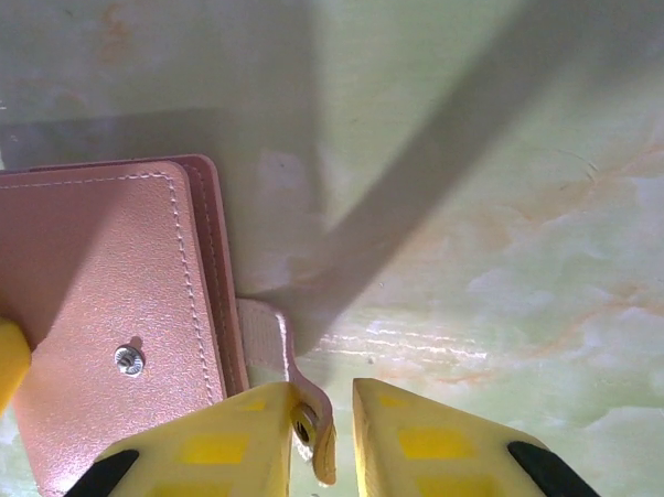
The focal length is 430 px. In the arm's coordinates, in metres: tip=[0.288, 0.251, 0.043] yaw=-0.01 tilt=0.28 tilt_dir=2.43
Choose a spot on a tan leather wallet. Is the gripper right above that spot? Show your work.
Tan leather wallet: pixel (104, 257)
Where the gripper would land: (322, 401)
Offset right in the image ≈ -0.057 m
Offset up in the image ≈ 0.027 m
Image right, in the arm's axes = (cos(yaw), sin(yaw)) = (cos(-0.01), sin(-0.01)) = (1.000, -0.010)
Image up, in the arm's axes = (-sin(yaw), cos(yaw)) = (0.010, 1.000)
Move = offset right · image right + offset up · image up = -0.057 · (1.000, -0.010) + 0.027 · (0.010, 1.000) = (-0.057, 0.028) m
New position = tip + move = (0.288, 0.251) + (-0.057, 0.028) = (0.231, 0.279) m
Distance to move = √((-0.057)² + 0.028²) = 0.064 m
Lined up (within 0.02 m)? 0.064 ≥ 0.02, so no
